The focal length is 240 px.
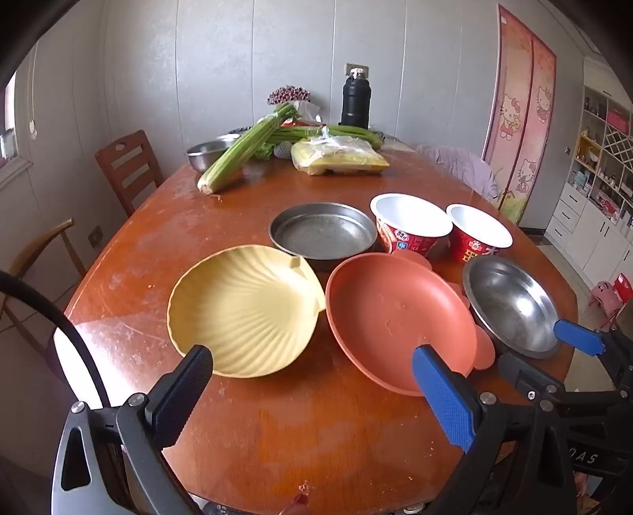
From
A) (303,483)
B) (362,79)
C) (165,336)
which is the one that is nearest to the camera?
(303,483)

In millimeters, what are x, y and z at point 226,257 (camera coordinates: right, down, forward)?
(-98, -21, 259)

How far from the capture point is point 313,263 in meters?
0.270

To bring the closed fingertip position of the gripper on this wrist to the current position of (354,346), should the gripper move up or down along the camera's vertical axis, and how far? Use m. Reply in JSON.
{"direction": "down", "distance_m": 0.023}

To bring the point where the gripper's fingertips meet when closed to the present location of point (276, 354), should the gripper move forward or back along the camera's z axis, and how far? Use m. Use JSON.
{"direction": "forward", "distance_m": 0.064}

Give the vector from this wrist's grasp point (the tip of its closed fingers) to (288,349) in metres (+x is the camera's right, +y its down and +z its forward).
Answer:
(-0.021, 0.026, 0.067)

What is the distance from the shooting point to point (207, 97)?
2.933 feet

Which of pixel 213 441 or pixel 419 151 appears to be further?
pixel 419 151

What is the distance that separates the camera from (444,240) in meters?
0.346

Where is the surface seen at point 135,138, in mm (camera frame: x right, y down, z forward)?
(-938, -725, 856)

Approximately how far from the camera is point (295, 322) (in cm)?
22.4

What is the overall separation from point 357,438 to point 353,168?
0.526 m

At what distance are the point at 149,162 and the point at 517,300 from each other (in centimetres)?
153.8

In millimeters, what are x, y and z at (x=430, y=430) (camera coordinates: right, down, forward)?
(88, 115, 141)

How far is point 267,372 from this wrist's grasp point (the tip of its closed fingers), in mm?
66

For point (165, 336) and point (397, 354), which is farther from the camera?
point (165, 336)

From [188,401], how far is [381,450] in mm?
134

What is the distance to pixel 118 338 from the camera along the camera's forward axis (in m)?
0.211

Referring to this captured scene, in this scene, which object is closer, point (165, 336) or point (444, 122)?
point (165, 336)

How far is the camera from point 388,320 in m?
0.224

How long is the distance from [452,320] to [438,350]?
3.4 cm

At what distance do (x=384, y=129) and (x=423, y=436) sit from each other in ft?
4.655

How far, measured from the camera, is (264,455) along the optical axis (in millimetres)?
134

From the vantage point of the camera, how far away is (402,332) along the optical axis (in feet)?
0.693

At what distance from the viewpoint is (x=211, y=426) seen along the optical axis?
0.490ft

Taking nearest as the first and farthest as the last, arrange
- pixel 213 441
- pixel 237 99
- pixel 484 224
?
pixel 213 441
pixel 484 224
pixel 237 99

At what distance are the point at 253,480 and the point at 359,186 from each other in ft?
1.737
